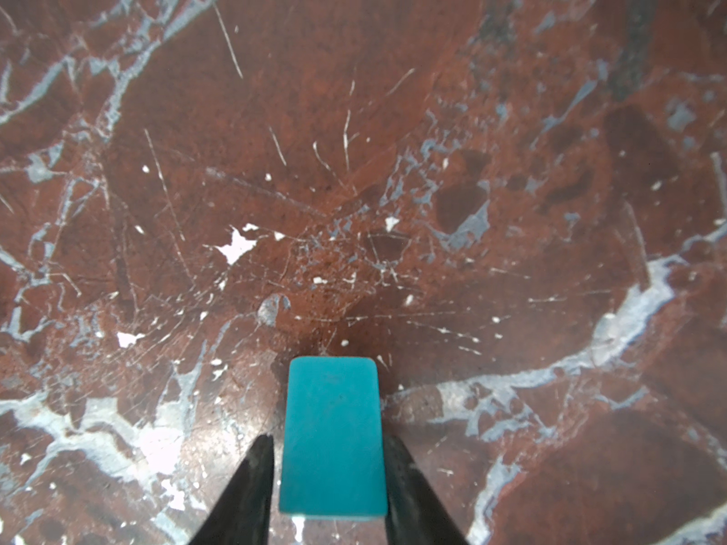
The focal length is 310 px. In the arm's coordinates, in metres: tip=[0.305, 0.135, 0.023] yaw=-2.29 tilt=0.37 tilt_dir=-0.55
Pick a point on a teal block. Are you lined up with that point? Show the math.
Teal block: pixel (331, 434)
Spot straight below the gripper: (320, 450)
Gap right in the picture ≈ 0.003 m
Gap up in the picture ≈ 0.007 m
Picture right, in the arm's axes = (cos(yaw), sin(yaw)) = (cos(-2.29), sin(-2.29)) = (-0.659, -0.752)
Picture up, in the arm's axes = (-sin(yaw), cos(yaw)) = (0.752, -0.659)
Move = gap right × picture right + gap up × picture up = 0.003 × (-0.659, -0.752) + 0.007 × (0.752, -0.659) = (0.003, -0.007) m
Goal = tip + move = (0.305, 0.135) + (0.003, -0.007) = (0.308, 0.128) m
Length of the move = √(0.003² + (-0.007)²) = 0.008 m
Lined up (within 0.02 m)? 0.008 < 0.02, so yes
